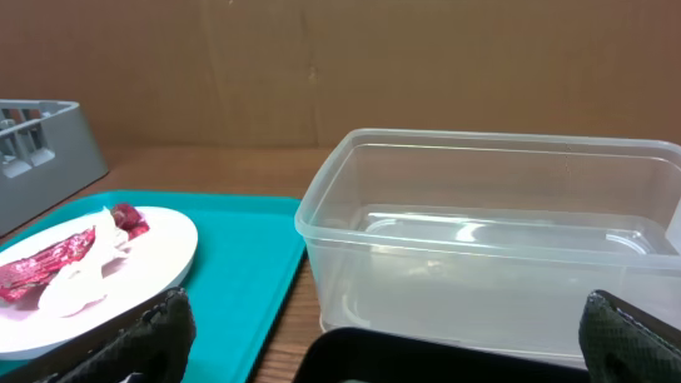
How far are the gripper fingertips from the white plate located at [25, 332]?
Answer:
36.4 centimeters
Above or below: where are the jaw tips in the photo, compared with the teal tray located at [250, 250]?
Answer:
below
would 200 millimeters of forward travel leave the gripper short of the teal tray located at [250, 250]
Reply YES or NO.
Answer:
YES
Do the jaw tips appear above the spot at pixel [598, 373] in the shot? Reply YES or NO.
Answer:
YES
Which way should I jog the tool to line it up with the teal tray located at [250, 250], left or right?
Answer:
left
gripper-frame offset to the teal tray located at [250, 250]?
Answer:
left 13.6 centimeters; down 17.9 centimeters; forward 26.1 centimeters
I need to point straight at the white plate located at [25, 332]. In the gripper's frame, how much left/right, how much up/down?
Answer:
left 27.8 centimeters; down 17.7 centimeters
